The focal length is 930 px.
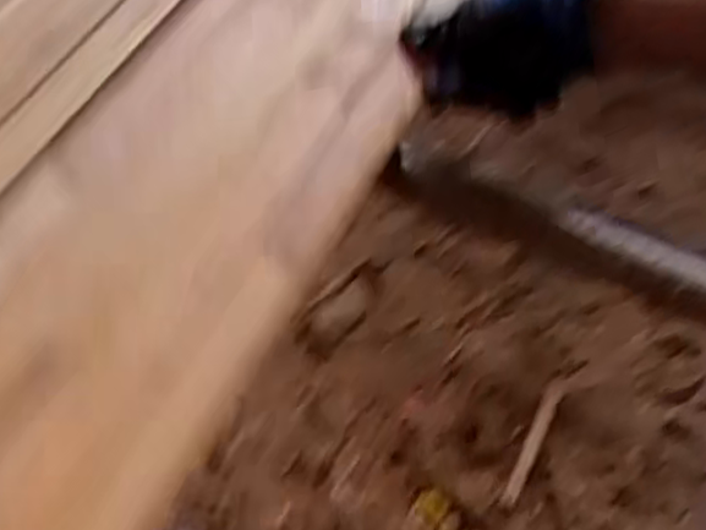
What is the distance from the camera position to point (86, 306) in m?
0.50

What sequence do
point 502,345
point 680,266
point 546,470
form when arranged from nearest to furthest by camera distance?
point 680,266, point 546,470, point 502,345

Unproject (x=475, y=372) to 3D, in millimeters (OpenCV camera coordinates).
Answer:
(190, 169, 1495)

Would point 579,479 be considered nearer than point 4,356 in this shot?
No

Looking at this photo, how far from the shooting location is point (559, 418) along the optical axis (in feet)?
4.62

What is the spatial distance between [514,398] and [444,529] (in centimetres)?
24.8

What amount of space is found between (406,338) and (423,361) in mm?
50

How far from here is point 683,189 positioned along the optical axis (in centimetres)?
176.2

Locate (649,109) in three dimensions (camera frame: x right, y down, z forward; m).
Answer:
(0.535, -0.283, 1.737)

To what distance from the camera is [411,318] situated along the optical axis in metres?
1.54

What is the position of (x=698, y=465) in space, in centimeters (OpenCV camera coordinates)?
(50.9, 29.7, 144.1)

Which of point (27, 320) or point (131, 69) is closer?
point (27, 320)

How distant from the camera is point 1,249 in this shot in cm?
52.9

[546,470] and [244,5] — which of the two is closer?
[244,5]

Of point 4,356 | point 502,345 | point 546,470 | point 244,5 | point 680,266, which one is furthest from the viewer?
point 502,345

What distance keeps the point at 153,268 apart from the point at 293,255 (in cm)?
8.4

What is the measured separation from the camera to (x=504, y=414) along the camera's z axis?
145.7 centimetres

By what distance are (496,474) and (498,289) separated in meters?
0.32

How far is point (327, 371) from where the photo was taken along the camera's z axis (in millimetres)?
1470

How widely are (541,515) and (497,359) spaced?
27.0 centimetres

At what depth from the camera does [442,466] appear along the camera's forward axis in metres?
1.41

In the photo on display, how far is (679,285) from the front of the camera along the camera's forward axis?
58.3 centimetres

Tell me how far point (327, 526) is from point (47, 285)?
2.950 ft
